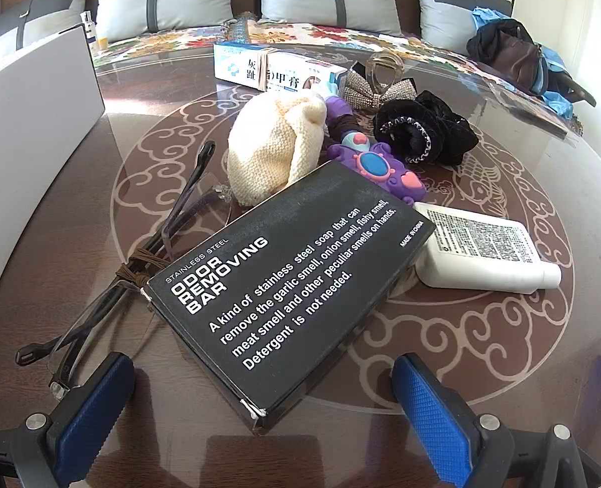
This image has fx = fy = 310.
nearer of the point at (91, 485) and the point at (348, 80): The point at (91, 485).
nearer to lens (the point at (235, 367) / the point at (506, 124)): The point at (235, 367).
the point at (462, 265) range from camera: 13.4 centimetres.
